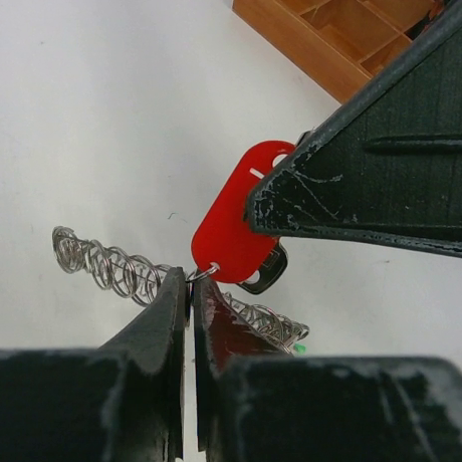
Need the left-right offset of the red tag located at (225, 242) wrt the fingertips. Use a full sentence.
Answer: Taken left-right from the claw, the red tag located at (225, 242) is located 0.011 metres to the right.
